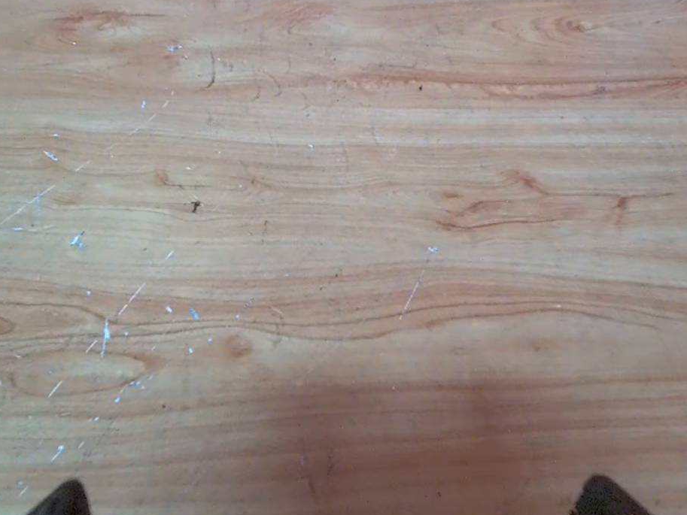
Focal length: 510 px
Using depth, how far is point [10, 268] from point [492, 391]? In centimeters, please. About 18.3 cm apart.
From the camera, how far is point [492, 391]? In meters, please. Close to 0.176 m.
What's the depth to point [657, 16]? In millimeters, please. Estimated at 296 mm.
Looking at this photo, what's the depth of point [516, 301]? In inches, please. About 7.6 in.
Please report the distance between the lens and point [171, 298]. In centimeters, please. Estimated at 18.9 cm.
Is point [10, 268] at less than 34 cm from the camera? Yes
